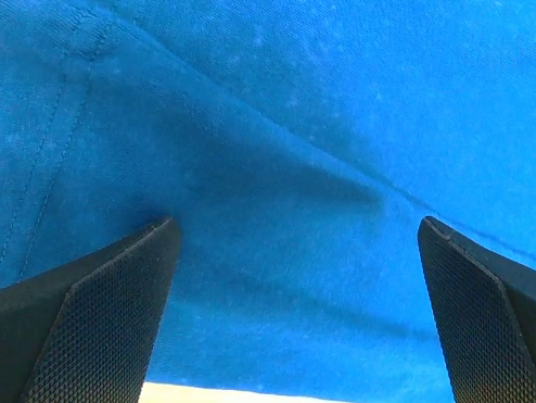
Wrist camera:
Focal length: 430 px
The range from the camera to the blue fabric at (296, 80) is 15 centimetres.
